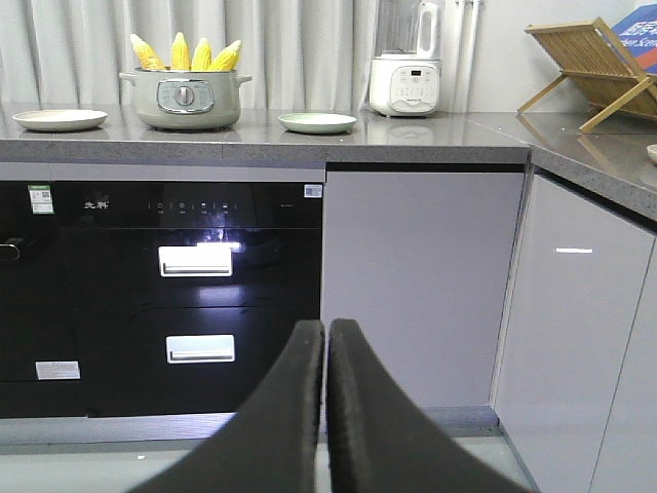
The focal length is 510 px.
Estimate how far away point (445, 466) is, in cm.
6.4
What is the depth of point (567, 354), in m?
1.000
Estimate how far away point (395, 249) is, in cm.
120.4
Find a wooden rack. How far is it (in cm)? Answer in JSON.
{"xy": [587, 50], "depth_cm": 136.7}
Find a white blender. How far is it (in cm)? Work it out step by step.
Position in the image: (404, 76)
Endpoints: (376, 56), (438, 58)
Apparent size = sqrt((438 - 376)^2 + (58 - 56)^2) = 62 px
Real size: about 19.0 cm
Distance = focal length * real size / apparent size = 510 * 19.0 / 62 = 156.3 cm
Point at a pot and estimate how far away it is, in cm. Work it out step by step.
Position in the image: (177, 100)
Endpoints: (184, 128), (185, 70)
Apparent size = sqrt((185 - 184)^2 + (128 - 70)^2) = 58 px
Real size: about 12.4 cm
Distance = focal length * real size / apparent size = 510 * 12.4 / 58 = 109.0 cm
